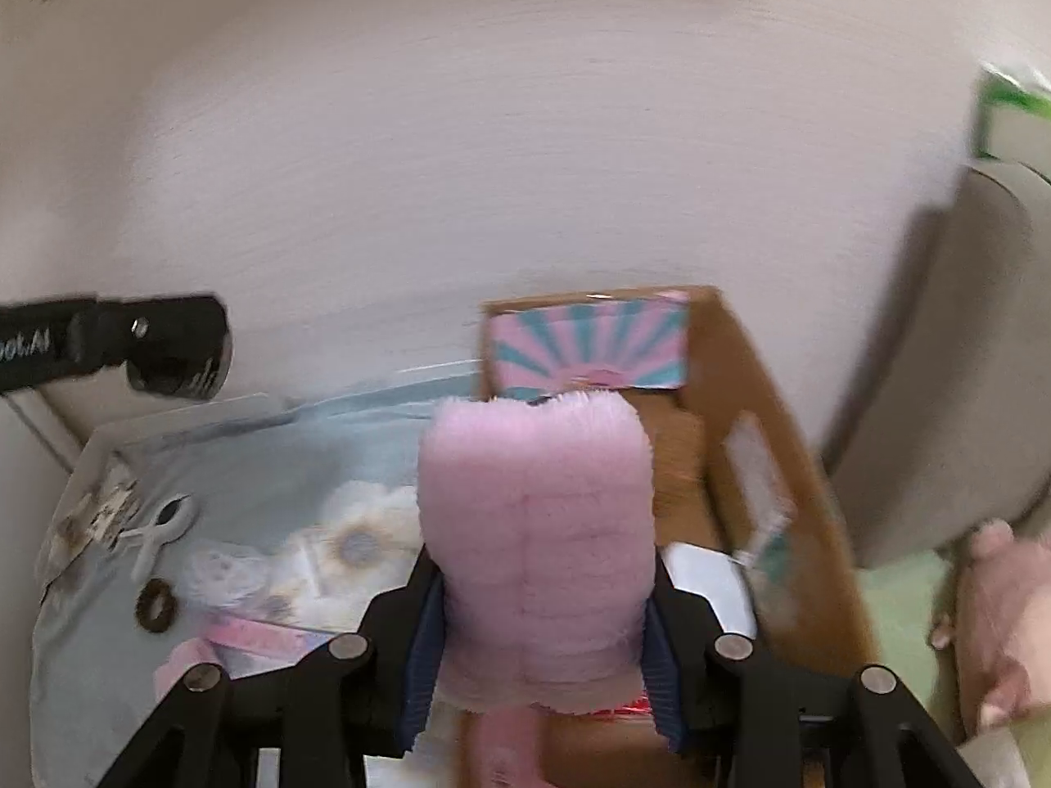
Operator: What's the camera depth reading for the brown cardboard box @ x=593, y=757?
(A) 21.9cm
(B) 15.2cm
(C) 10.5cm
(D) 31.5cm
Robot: A
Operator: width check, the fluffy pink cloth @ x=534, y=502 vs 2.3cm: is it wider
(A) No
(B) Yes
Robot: B
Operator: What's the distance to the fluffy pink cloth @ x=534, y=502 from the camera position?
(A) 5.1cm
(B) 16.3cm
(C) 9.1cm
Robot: C
